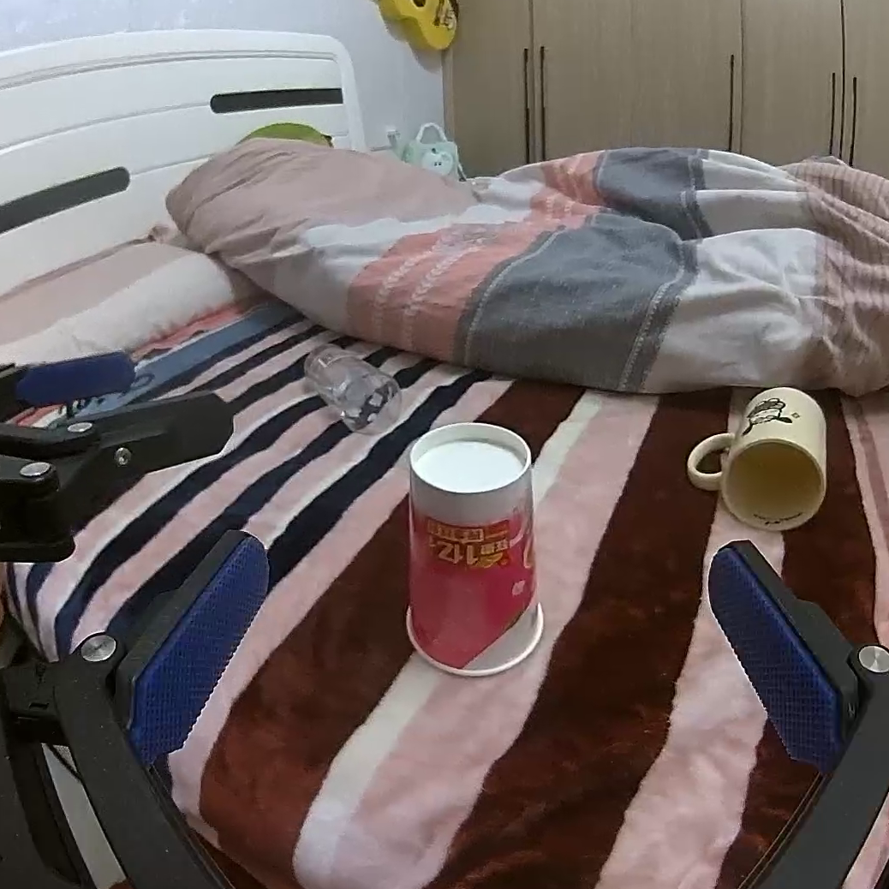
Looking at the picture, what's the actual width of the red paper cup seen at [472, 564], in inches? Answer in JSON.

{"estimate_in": 2.3}

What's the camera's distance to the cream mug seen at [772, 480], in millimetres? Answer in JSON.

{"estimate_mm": 350}

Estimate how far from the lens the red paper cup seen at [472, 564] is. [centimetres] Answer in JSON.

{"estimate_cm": 23.3}

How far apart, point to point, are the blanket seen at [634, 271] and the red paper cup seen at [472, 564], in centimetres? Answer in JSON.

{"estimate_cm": 39.8}

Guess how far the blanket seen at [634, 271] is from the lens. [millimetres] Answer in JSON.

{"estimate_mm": 532}

